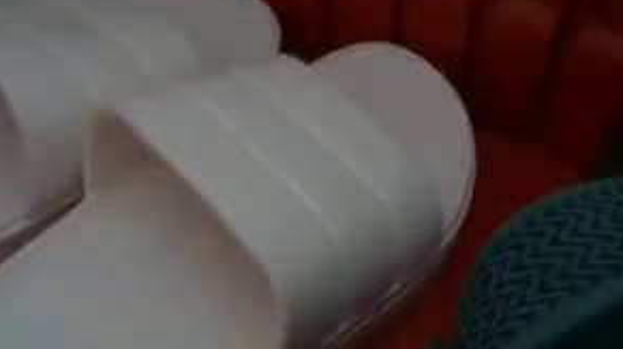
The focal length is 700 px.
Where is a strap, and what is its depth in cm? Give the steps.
Position in the image: (309, 183)
Edge pixels: (222, 78), (380, 294)
Size in pixels = sqrt((380 - 222)^2 + (294 - 78)^2) = 268 px
Actual size ≈ 8.1 cm
Distance from the camera = focal length * actual size / size in pixels = 700 * 8.1 / 268 = 21.2 cm
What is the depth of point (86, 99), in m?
0.206
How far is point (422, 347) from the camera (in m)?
0.233
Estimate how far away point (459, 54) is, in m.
0.270
